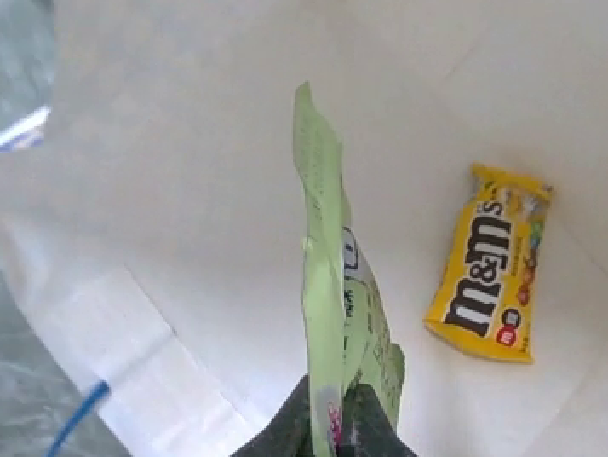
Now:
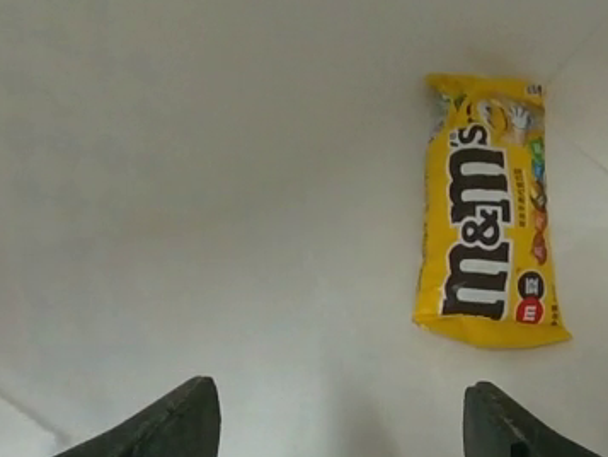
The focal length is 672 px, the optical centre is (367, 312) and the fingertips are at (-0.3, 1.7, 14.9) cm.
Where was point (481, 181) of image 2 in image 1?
[490, 239]
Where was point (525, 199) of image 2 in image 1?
[520, 258]
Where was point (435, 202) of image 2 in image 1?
[457, 247]
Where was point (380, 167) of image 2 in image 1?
[428, 218]
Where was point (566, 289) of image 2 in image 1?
[538, 331]
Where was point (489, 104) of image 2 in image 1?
[510, 191]
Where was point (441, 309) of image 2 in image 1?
[444, 318]
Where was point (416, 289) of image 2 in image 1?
[431, 302]
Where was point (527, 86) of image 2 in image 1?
[541, 185]
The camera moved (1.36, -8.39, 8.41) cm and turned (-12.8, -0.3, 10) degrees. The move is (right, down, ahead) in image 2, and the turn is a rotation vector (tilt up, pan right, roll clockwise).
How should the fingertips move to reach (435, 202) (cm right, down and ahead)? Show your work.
Match in image 1: (457, 247)
Lens distortion: small
Corrected for the turn = (457, 247) rotated by (12.8, 0.3, -10) degrees = (438, 74)
Shift in y = 74 - 202 = -128 px
Pixels from centre = 74 - 312 = -238 px
Depth = (focal length * move down - pixels from centre * move ahead) / shift = (672 * (-8.39) - (-238) * 8.41) / (-128) = (-5638.08 - (-2001.58)) / (-128) = -3636.5 / (-128) = 28.4 cm
Right of the camera = (x - centre x) * depth / focal length = (435 - 367) * 28.4 / 672 = 2.9 cm
Down from the camera = (y - centre y) * depth / focal length = (202 - 312) * 28.4 / 672 = -4.6 cm
Offset = (right, down, depth) - fingertips = (2.9, -4.6, 28.4) - (-0.3, 1.7, 14.9) = (3.2, -6.3, 13.5) cm
Between the fingers? no
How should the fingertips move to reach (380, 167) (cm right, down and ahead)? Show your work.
Match in image 1: (428, 218)
Lens distortion: small
Corrected for the turn = (428, 218) rotated by (12.8, 0.3, -10) degrees = (403, 48)
Shift in y = 48 - 167 = -119 px
Pixels from centre = 48 - 312 = -264 px
Depth = (focal length * move down - pixels from centre * move ahead) / shift = (672 * (-8.39) - (-264) * 8.41) / (-119) = (-5638.08 - (-2220.24)) / (-119) = -3417.84 / (-119) = 28.7 cm
Right of the camera = (x - centre x) * depth / focal length = (380 - 367) * 28.7 / 672 = 0.6 cm
Down from the camera = (y - centre y) * depth / focal length = (167 - 312) * 28.7 / 672 = -6.2 cm
Offset = (right, down, depth) - fingertips = (0.6, -6.2, 28.7) - (-0.3, 1.7, 14.9) = (0.9, -7.9, 13.8) cm
Between the fingers? no
